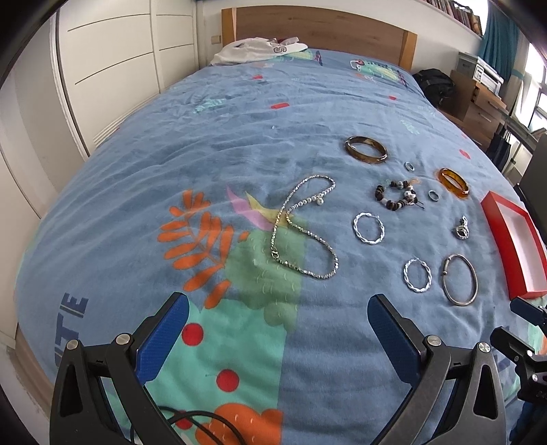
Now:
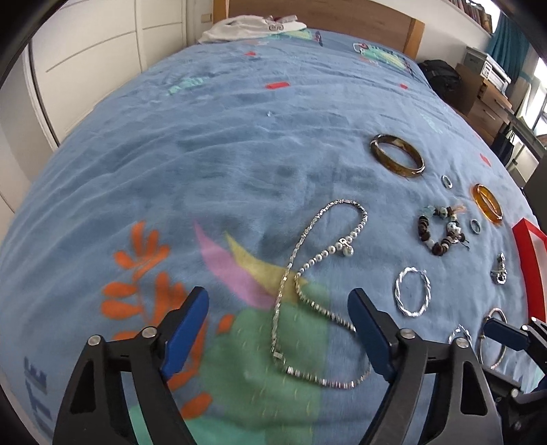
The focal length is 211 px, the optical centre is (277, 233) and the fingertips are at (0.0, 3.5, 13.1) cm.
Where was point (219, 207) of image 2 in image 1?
[242, 179]
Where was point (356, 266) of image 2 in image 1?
[325, 210]
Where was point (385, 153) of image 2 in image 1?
[355, 148]
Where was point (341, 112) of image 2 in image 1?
[325, 123]
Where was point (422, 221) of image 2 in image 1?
[378, 188]
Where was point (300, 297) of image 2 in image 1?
[289, 222]
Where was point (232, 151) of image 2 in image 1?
[249, 150]
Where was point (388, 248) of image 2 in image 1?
[348, 201]
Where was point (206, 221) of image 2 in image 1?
[234, 186]
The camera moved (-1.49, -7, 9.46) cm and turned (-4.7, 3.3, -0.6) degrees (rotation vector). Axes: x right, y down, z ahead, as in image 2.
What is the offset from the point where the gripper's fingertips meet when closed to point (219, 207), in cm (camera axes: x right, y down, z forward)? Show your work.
Same point in image 1: (242, 179)
Lens distortion: small
With the camera's turn undone = (242, 179) rotated by (4.7, -3.3, 0.6) degrees = (229, 159)
Disparity in y = 159 - 207 = -48 px
Pixels from centre = 159 - 233 = -74 px
Depth = (focal length * move down - pixels from centre * move ahead) / disparity = (211 * (-7) - (-74) * 9.46) / (-48) = (-1477 - (-700.04)) / (-48) = -776.96 / (-48) = 16.2 cm
Right of the camera = (x - centre x) * depth / focal length = (219 - 277) * 16.2 / 211 = -4.5 cm
Down from the camera = (y - centre y) * depth / focal length = (207 - 233) * 16.2 / 211 = -2.0 cm
Offset = (right, down, depth) - fingertips = (-4.5, -2.0, 16.2) - (0.0, 3.5, 13.1) = (-4.5, -5.5, 3.1) cm
Between the fingers? no
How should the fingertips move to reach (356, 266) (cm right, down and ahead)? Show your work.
Same point in image 1: (325, 210)
Lens distortion: small
With the camera's turn undone = (325, 210) rotated by (4.7, -3.3, 0.6) degrees = (313, 193)
Disparity in y = 193 - 266 = -73 px
Pixels from centre = 193 - 233 = -40 px
Depth = (focal length * move down - pixels from centre * move ahead) / disparity = (211 * (-7) - (-40) * 9.46) / (-73) = (-1477 - (-378.4)) / (-73) = -1098.6 / (-73) = 15.0 cm
Right of the camera: about 6.0 cm
Down from the camera: about 2.5 cm
Offset = (right, down, depth) - fingertips = (6.0, 2.5, 15.0) - (0.0, 3.5, 13.1) = (6.0, -1.0, 1.9) cm
Between the fingers? no
